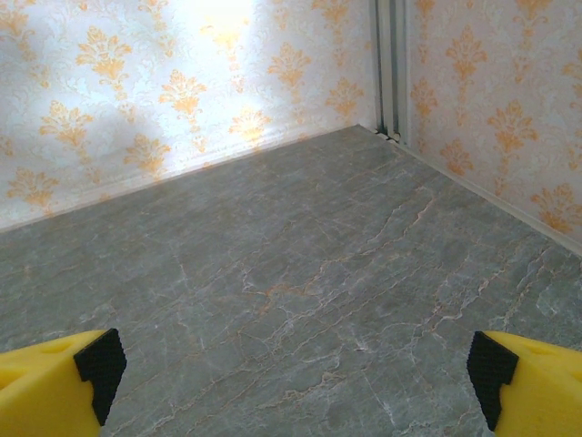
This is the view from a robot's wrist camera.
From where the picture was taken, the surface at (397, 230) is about 305 mm away.
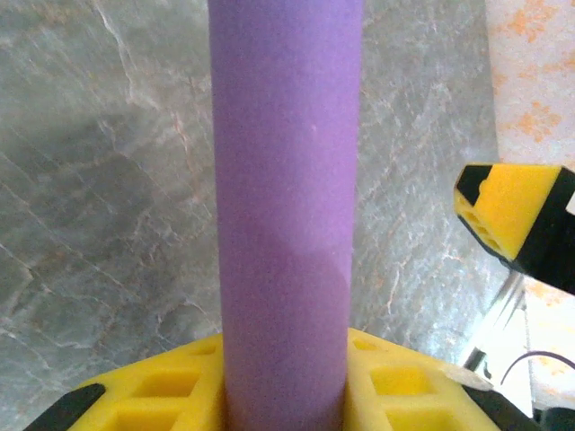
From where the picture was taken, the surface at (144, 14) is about 159 mm away.
